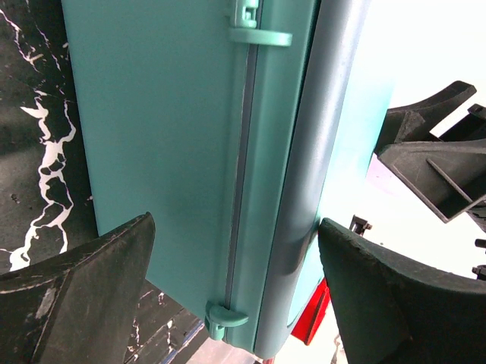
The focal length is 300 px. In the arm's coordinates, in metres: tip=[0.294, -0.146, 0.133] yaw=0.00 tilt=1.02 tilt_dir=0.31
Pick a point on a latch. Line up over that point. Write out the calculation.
Latch: at (220, 318)
Spot straight below the gripper: (233, 221)
Gap right in the picture: about -0.026 m
Gap up in the picture: about -0.043 m
Picture right, in the arm's axes = (cos(yaw), sin(yaw)) = (cos(0.00), sin(0.00)) = (1.000, 0.000)
Picture up, in the arm's axes = (-sin(yaw), cos(yaw)) = (0.000, 1.000)
Move = gap right * picture right + gap up * picture up = -0.026 * (1.000, 0.000) + (-0.043) * (0.000, 1.000) = (-0.026, -0.043) m
New position = tip + move = (0.294, -0.146) + (-0.026, -0.043) = (0.268, -0.189) m
Distance to move = sqrt((-0.026)^2 + (-0.043)^2) = 0.050 m
Lined up to begin with (within 0.02 m)? 0.050 >= 0.02, so no
